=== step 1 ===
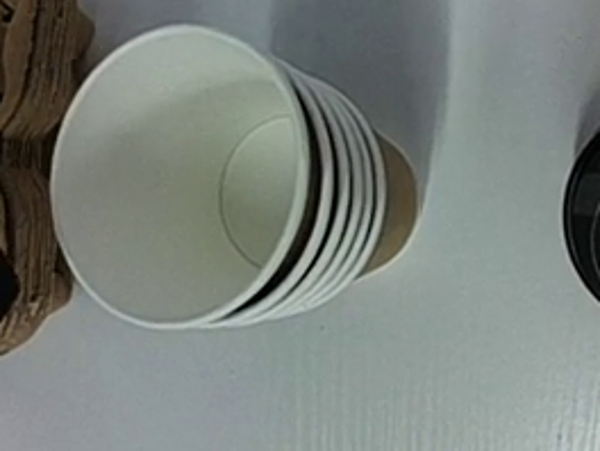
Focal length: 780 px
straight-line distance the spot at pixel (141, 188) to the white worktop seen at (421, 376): 163 mm
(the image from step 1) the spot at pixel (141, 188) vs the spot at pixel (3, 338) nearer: the spot at pixel (141, 188)
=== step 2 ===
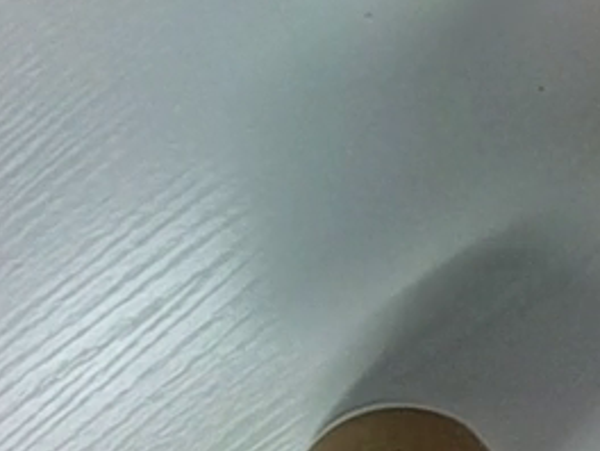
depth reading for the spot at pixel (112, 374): 241 mm
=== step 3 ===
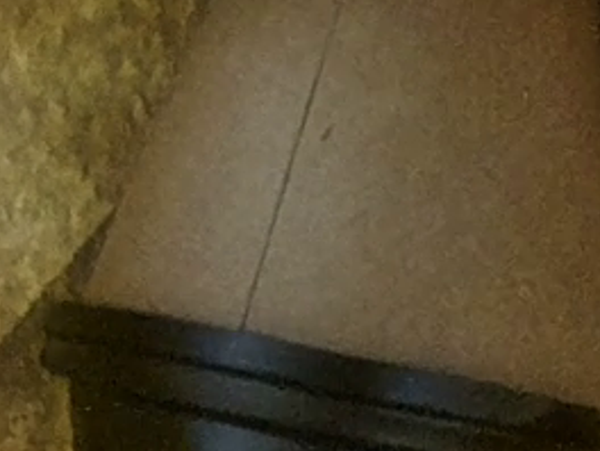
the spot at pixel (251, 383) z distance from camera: 86 mm
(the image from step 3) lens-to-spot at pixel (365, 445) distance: 85 mm
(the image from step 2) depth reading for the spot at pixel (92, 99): 227 mm
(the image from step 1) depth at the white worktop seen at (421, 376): 352 mm
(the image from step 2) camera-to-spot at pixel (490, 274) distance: 232 mm
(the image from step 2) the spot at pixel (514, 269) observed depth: 231 mm
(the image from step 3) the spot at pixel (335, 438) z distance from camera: 85 mm
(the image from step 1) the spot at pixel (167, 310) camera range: 235 mm
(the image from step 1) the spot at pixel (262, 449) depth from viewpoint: 387 mm
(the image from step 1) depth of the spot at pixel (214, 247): 279 mm
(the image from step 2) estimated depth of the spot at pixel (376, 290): 233 mm
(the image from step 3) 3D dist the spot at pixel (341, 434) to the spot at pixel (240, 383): 13 mm
